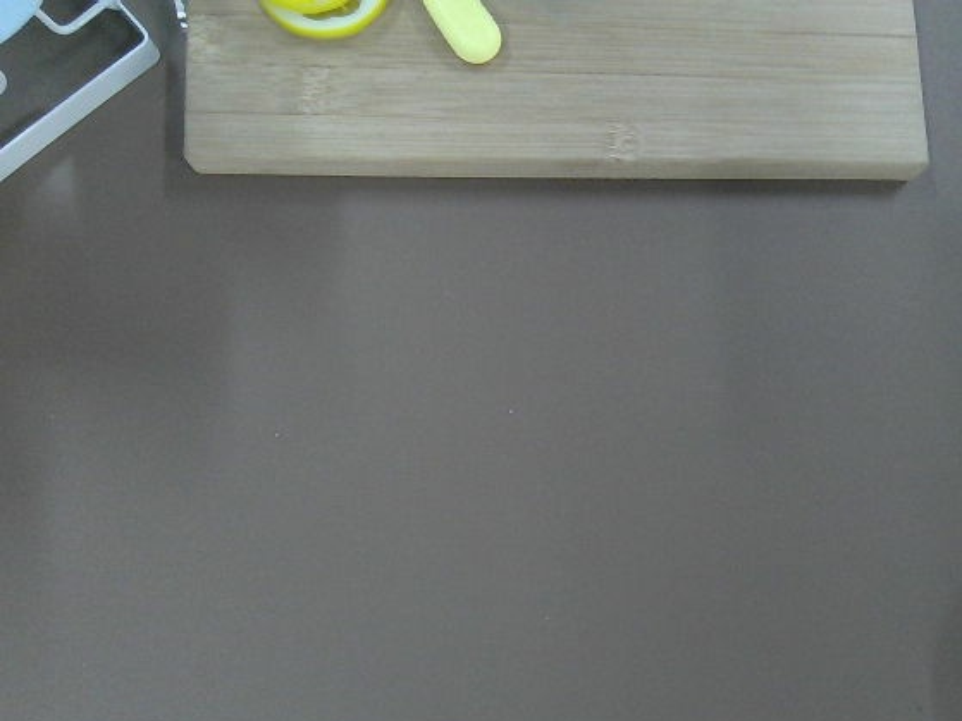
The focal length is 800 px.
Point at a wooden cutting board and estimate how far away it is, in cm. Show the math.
Location: (598, 86)
Edges: (188, 89), (919, 89)
Apparent span = 919 - 188 = 731 px
True span ≈ 32.3 cm
Distance from the camera = focal length * true span / apparent span = 800 * 32.3 / 731 = 35.3 cm
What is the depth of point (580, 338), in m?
0.355
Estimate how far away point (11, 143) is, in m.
0.327
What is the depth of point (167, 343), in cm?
33.5
